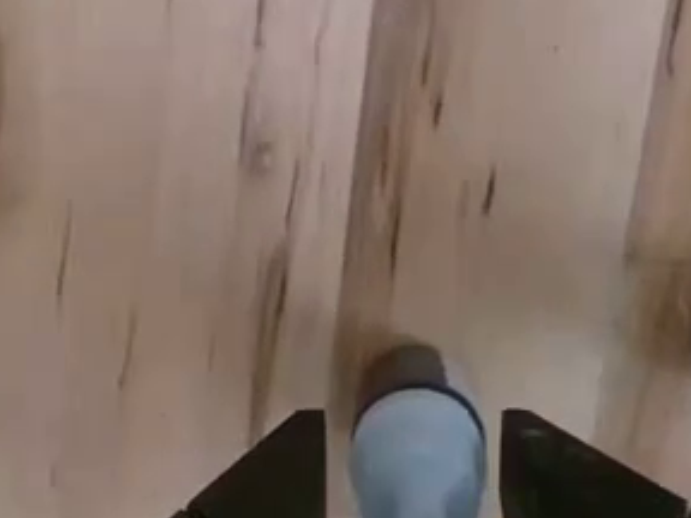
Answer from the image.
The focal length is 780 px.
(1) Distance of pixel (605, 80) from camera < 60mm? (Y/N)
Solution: N
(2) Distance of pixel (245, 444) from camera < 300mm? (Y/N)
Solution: Y
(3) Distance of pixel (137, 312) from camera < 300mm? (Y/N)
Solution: Y
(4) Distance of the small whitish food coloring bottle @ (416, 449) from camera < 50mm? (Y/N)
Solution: N
